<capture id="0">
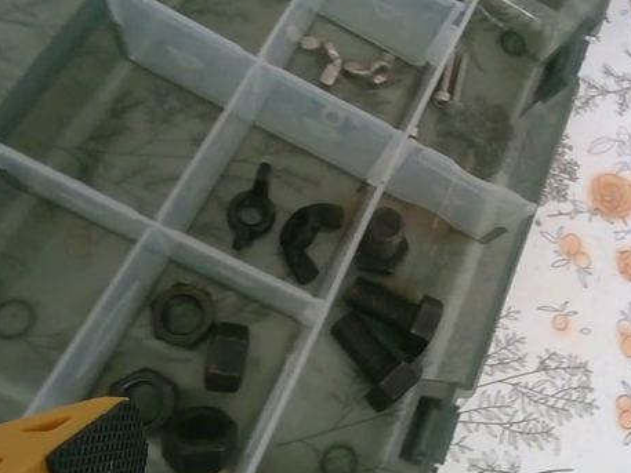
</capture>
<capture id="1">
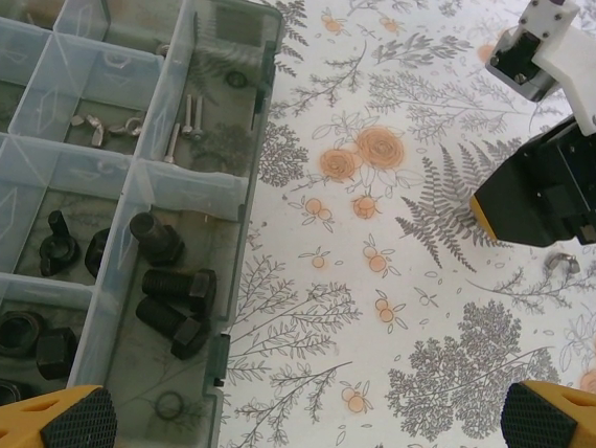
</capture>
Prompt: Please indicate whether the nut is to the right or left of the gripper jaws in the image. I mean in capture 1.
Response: left

